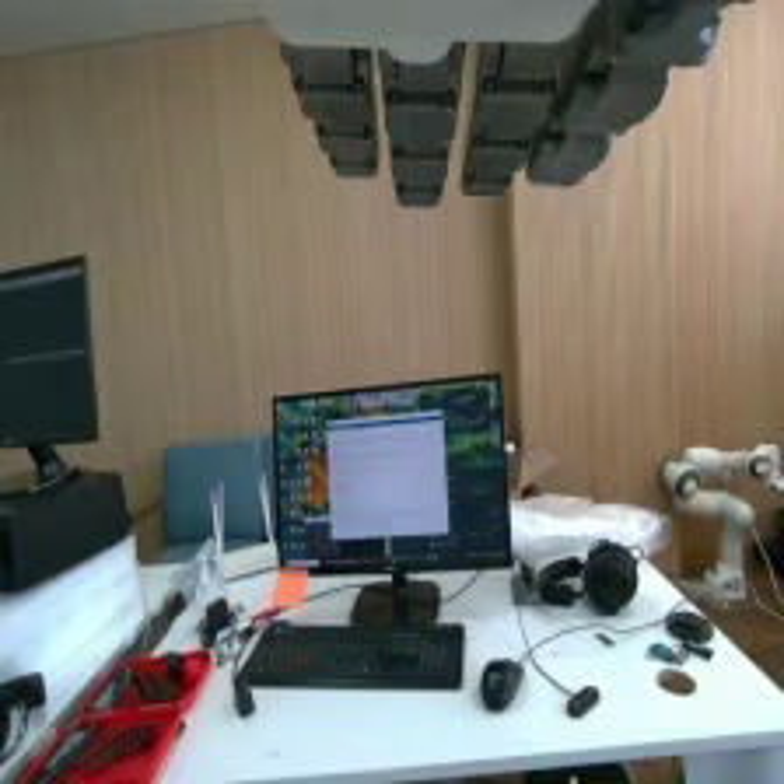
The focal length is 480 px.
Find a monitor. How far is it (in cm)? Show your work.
Position in the image: (390, 474)
Edge pixels: (276, 498), (504, 485)
Span in the image = √((504 − 276)² + (498 − 485)²) = 228 px
Real span ≈ 53.8 cm
Depth = focal length × real span ÷ span in the image = 480 × 53.8 ÷ 228 = 113.3 cm
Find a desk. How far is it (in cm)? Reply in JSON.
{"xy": [418, 722], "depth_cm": 81.3}
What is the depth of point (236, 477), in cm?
260.8
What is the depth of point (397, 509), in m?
1.107
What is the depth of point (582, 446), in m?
2.611
